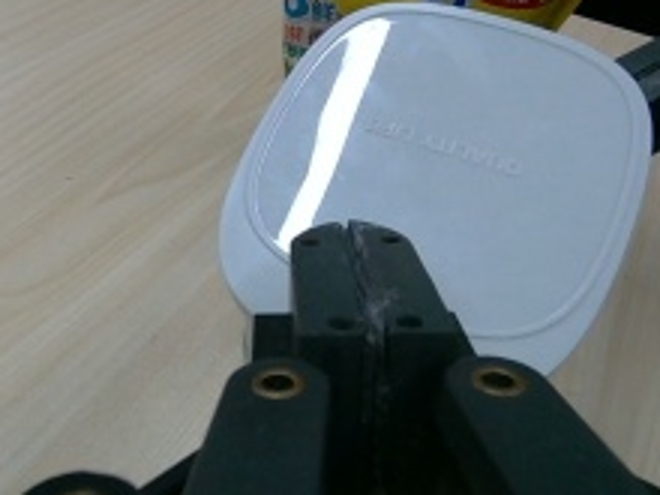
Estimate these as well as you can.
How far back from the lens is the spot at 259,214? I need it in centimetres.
Somewhere near 14.5 cm.
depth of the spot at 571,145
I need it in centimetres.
It's about 14.5 cm away.
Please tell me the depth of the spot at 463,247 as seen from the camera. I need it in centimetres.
13.3 cm.
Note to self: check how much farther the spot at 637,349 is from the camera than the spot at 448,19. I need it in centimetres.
By about 10.9 cm.
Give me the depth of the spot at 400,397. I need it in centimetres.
Approximately 8.2 cm.
